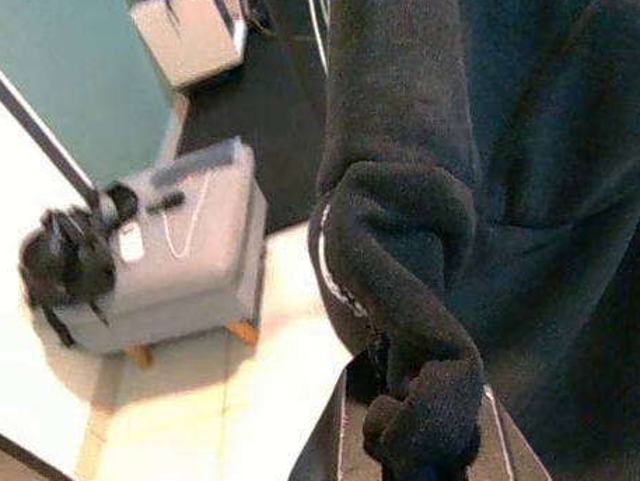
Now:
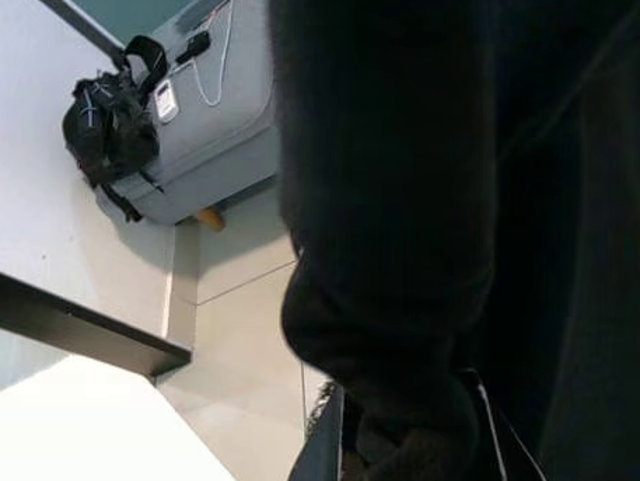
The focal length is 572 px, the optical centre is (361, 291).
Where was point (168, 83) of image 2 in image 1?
[136, 228]
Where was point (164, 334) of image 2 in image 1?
[71, 468]
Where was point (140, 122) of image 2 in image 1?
[105, 258]
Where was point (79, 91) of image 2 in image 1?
[48, 221]
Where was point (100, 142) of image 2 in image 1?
[59, 269]
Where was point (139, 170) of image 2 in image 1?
[89, 300]
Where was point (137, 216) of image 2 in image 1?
[70, 342]
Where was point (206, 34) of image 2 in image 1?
[180, 193]
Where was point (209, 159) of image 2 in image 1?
[162, 303]
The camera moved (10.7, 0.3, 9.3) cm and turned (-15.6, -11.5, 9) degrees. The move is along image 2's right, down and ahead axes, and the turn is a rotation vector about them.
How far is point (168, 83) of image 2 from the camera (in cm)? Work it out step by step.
Match in image 1: (136, 228)
Lens distortion: small
With the camera's turn undone = (136, 228) rotated by (15.6, 11.5, -9) degrees = (232, 99)
Disparity in x = 232 - 168 = 64 px
Pixels from centre = 232 - 361 = -129 px
Depth = (focal length * move right - pixels from centre * move ahead) / disparity = (572 * 10.7 - (-129) * 9.3) / 64 = (6120.4 - (-1199.7)) / 64 = 7320.1 / 64 = 114.4 cm
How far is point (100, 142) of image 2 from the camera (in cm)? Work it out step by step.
Match in image 1: (59, 269)
Lens distortion: small
With the camera's turn undone = (59, 269) rotated by (15.6, 11.5, -9) degrees = (174, 154)
Disparity in x = 174 - 100 = 74 px
Pixels from centre = 174 - 361 = -187 px
Depth = (focal length * move right - pixels from centre * move ahead) / disparity = (572 * 10.7 - (-187) * 9.3) / 74 = (6120.4 - (-1739.1)) / 74 = 7859.5 / 74 = 106.2 cm
